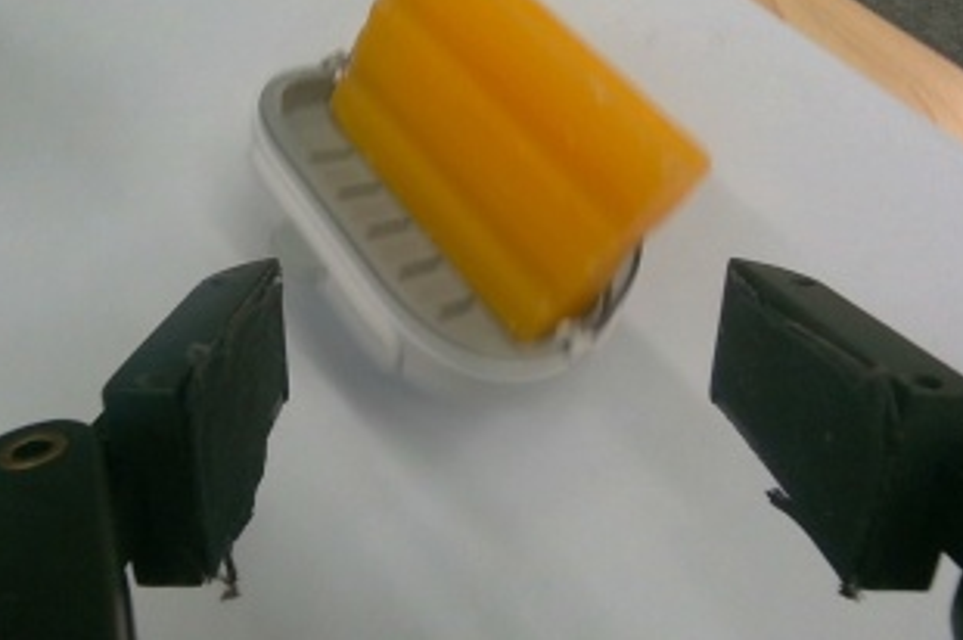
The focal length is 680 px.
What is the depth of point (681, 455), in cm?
21.5
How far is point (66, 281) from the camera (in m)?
0.24
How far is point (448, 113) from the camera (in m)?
0.20
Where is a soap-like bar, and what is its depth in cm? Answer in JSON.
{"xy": [532, 163], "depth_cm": 18.6}
